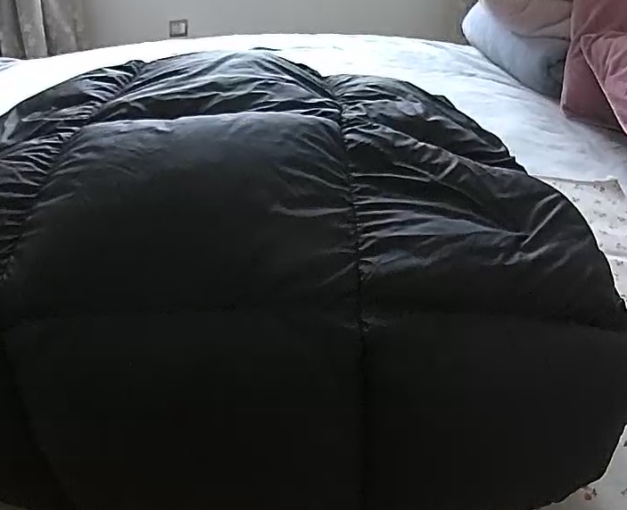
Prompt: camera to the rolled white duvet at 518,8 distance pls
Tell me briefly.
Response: Approximately 110.9 cm.

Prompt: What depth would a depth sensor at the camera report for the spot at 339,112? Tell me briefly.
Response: About 34.3 cm from the camera.

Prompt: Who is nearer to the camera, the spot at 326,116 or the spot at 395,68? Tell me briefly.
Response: The spot at 326,116.

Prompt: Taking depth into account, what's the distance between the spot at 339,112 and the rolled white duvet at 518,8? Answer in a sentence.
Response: It comes to 100.9 cm.

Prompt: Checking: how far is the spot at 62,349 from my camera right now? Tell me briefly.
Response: Estimated at 24.2 cm.

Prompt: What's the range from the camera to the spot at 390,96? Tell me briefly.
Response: Depth: 37.9 cm.

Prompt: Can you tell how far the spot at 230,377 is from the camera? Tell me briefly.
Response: About 24.2 cm from the camera.

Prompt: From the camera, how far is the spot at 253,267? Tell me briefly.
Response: 24.7 cm from the camera.

